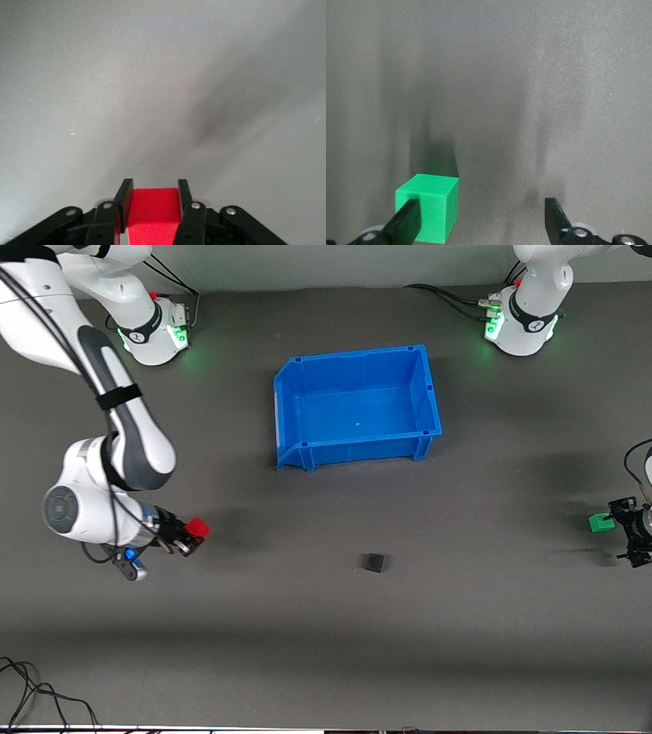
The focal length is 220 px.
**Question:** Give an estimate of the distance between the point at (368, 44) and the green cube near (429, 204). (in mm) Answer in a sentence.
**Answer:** I get 129 mm.

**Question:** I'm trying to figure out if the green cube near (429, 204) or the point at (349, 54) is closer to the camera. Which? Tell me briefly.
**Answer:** The green cube near (429, 204), by the look of it.

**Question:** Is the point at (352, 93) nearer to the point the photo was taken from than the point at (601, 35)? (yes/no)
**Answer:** no

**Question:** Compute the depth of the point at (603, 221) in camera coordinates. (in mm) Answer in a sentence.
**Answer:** I'd say 168 mm.

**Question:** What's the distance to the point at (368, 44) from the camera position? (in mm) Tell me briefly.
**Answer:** Maybe 174 mm.

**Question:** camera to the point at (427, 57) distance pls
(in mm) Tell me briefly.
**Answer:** 170 mm from the camera.

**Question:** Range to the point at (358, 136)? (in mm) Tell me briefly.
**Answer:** 182 mm.

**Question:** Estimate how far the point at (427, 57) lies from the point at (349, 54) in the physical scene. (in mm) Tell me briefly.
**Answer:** 61 mm or so.

